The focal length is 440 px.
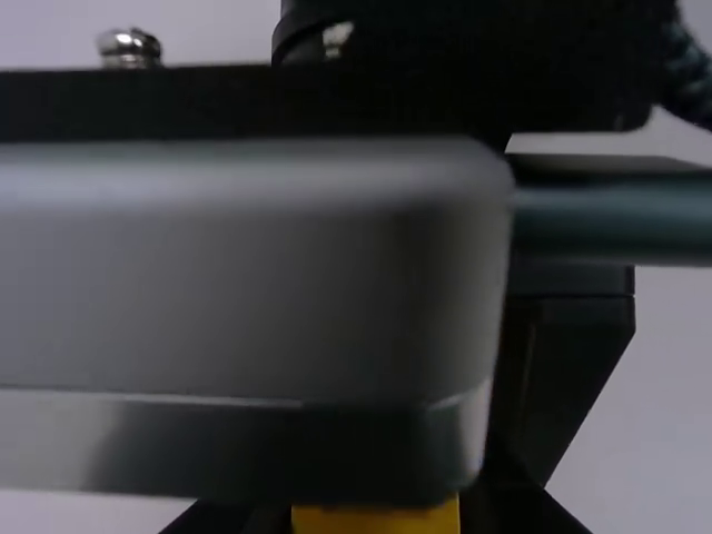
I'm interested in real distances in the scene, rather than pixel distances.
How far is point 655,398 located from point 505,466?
108 mm

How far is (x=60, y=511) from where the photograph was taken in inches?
5.25

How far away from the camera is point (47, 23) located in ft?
0.738

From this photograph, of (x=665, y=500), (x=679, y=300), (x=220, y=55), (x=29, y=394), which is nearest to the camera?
(x=29, y=394)

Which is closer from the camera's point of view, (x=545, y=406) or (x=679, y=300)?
(x=545, y=406)

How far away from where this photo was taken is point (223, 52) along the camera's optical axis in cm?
21.2

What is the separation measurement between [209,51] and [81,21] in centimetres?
7.6

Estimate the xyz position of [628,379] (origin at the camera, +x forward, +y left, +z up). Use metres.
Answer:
(0.144, -0.088, -0.036)

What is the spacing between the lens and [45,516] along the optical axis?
0.133 m

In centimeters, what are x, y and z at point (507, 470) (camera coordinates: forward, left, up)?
(6.5, -2.1, -3.0)

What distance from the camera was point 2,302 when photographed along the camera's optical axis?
29 millimetres

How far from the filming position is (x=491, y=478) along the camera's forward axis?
0.205 ft

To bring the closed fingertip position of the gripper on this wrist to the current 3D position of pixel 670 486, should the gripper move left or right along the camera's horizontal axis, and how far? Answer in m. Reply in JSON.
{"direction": "right", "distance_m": 0.092}

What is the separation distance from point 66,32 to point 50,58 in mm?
19

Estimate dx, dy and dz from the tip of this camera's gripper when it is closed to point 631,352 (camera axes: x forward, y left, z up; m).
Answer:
(0.053, -0.091, 0.007)

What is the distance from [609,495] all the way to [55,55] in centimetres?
30.0

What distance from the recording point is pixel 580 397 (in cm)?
8.3

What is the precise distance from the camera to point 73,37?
0.722 ft

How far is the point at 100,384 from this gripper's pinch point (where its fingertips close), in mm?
71

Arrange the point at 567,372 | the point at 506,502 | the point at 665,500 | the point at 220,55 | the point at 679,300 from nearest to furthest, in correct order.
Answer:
the point at 506,502 < the point at 567,372 < the point at 665,500 < the point at 679,300 < the point at 220,55

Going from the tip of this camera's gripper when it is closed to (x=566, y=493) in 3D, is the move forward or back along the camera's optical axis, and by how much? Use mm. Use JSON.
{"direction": "forward", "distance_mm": 36}

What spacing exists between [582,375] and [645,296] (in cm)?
9.8

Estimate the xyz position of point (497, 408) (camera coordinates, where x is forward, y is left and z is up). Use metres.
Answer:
(0.089, -0.027, -0.028)

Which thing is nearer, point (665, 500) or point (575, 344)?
point (575, 344)

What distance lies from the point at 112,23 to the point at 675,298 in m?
0.287

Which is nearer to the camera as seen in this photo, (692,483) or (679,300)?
(692,483)

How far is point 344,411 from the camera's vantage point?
3.2 centimetres
